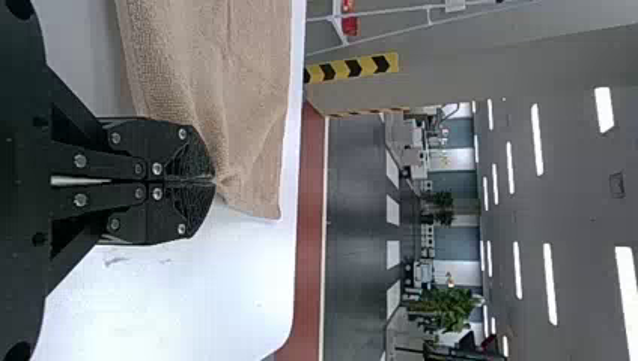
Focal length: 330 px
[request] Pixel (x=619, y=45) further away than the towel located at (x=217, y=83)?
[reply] Yep.
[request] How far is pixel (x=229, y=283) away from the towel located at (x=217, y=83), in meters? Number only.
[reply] 0.22
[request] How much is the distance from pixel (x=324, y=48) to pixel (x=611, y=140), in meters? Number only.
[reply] 3.16
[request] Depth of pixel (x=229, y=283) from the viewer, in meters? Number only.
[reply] 0.37
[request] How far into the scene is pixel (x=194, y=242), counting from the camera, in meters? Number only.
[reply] 0.32
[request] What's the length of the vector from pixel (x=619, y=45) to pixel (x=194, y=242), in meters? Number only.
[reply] 2.56
